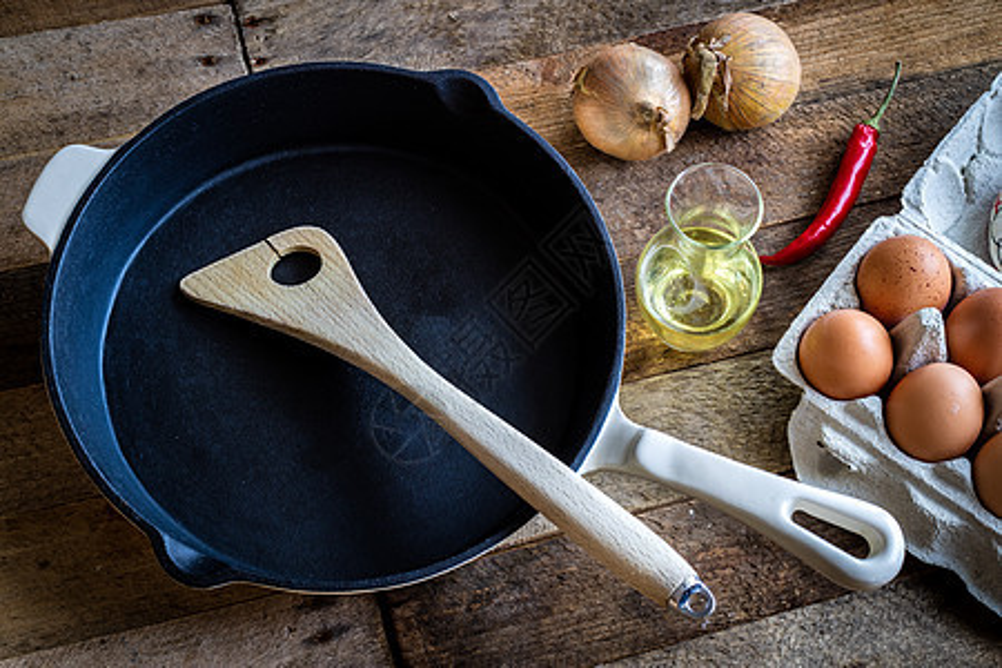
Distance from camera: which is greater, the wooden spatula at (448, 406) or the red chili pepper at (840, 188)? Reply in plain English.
My answer is the red chili pepper.
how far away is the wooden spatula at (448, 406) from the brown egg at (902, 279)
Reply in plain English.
I'd say 232 mm.
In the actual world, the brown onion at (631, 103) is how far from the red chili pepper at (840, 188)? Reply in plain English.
122 mm or so.
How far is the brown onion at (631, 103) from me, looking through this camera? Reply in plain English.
Depth: 773 mm.
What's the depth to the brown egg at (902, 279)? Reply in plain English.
It's about 721 mm away.
